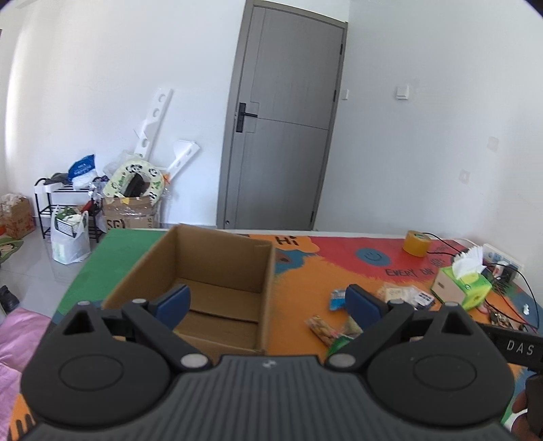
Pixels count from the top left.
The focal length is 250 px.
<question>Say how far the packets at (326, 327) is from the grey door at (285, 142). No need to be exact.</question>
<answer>~1807mm.</answer>
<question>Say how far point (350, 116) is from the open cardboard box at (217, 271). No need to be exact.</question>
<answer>~1725mm.</answer>
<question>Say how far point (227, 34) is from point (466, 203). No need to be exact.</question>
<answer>~1878mm.</answer>
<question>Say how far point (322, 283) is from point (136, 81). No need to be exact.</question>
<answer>~1899mm.</answer>
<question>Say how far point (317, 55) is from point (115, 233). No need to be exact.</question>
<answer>~1979mm.</answer>
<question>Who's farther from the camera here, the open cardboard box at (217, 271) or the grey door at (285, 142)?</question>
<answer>The grey door.</answer>
